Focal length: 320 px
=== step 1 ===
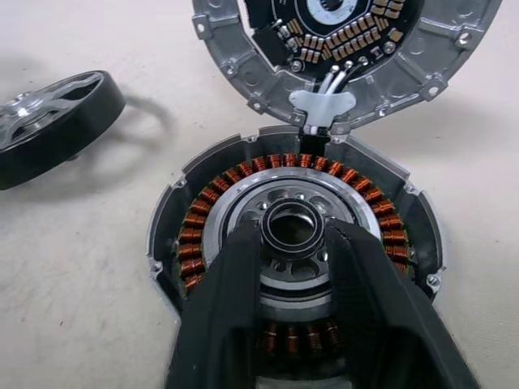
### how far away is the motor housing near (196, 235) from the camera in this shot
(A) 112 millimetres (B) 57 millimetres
(A) 112 millimetres

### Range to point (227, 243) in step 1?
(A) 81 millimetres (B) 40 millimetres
(A) 81 millimetres

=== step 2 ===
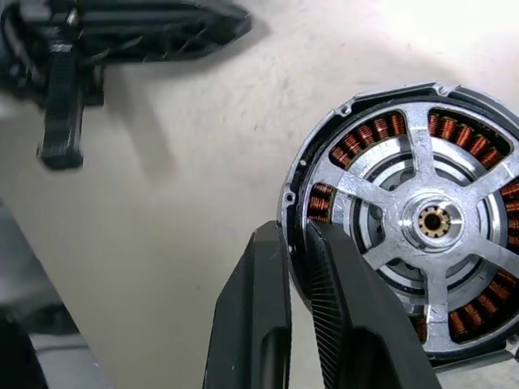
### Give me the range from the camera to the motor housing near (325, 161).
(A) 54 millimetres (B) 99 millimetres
(B) 99 millimetres

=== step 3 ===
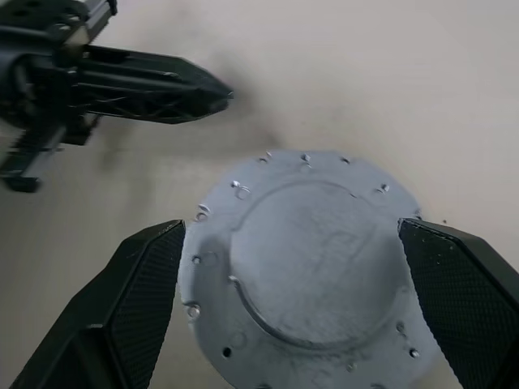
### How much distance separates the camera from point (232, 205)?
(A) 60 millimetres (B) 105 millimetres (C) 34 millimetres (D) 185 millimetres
(B) 105 millimetres

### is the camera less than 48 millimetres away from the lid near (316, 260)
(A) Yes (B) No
(B) No

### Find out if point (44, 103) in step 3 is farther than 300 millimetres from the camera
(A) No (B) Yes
(A) No

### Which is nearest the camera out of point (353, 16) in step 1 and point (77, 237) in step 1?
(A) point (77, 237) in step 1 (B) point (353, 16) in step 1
(B) point (353, 16) in step 1

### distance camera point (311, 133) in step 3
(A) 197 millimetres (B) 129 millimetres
(A) 197 millimetres

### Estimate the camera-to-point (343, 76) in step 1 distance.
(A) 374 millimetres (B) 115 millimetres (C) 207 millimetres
(B) 115 millimetres

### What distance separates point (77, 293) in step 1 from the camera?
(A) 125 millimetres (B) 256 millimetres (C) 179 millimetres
(A) 125 millimetres

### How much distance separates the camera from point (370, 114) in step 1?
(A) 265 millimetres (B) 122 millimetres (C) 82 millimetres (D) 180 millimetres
(B) 122 millimetres

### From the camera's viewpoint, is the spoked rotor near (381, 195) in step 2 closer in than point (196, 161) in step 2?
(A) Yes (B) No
(A) Yes

